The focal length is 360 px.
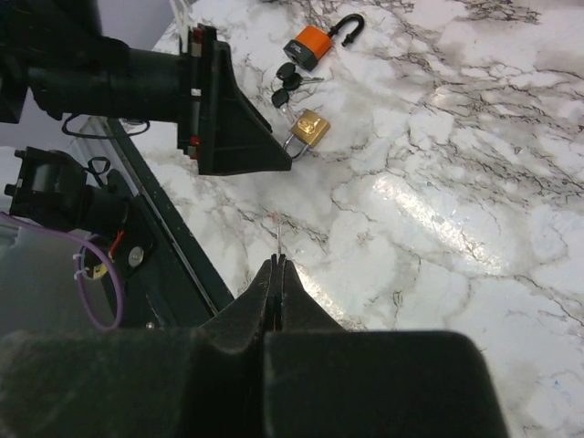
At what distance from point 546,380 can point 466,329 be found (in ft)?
0.178

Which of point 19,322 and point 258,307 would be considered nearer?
point 258,307

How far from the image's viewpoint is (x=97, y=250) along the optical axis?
49.3 centimetres

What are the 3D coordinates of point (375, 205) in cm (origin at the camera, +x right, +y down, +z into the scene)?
(7.5, -1.4, 33.0)

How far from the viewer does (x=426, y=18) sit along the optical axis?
1.184 feet

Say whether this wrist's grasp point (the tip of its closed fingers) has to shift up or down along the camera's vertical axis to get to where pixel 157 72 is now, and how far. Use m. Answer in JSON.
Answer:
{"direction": "up", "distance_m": 0.135}

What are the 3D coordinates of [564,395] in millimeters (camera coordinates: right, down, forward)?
(171, 111, 225)

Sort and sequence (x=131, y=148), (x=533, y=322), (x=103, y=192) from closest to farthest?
(x=533, y=322)
(x=103, y=192)
(x=131, y=148)

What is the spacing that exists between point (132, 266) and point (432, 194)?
38.7cm

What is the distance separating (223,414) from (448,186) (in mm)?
292

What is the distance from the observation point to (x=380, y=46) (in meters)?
0.381

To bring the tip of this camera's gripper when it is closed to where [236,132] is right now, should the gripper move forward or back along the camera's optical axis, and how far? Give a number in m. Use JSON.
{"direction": "forward", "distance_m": 0.142}

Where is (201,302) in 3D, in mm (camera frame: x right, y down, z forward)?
(-106, 93, 408)

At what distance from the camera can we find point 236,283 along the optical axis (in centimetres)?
38.8

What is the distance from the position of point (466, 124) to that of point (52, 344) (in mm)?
337

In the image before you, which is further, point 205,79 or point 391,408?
point 205,79

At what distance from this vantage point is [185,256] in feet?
1.465

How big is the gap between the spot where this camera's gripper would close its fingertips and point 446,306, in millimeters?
182

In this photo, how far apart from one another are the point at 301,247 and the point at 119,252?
0.295 m

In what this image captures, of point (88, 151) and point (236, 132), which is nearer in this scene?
point (236, 132)

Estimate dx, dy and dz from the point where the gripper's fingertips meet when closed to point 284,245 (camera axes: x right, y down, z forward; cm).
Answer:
(-0.4, 0.6, 22.1)

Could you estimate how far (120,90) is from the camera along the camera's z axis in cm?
27.0

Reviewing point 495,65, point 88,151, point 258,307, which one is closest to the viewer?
point 258,307

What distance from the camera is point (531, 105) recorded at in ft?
0.934

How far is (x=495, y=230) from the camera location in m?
0.272

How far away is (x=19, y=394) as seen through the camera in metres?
0.031

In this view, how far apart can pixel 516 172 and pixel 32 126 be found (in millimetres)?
766
